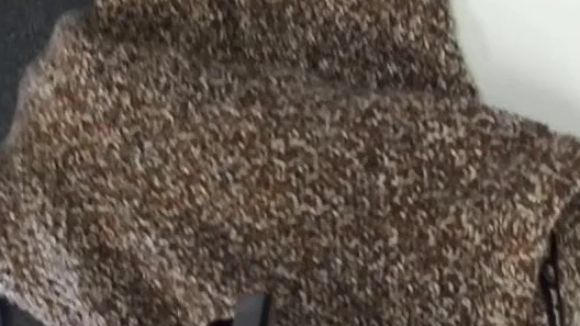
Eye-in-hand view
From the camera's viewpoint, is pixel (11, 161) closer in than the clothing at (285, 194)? No.
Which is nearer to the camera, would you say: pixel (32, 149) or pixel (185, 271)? pixel (185, 271)
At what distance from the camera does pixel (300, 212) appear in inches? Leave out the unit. 14.2
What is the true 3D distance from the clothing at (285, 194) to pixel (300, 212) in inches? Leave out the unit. 0.5
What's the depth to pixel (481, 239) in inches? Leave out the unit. 13.3
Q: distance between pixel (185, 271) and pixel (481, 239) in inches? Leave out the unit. 5.6
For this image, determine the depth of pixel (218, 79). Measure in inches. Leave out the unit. 15.4
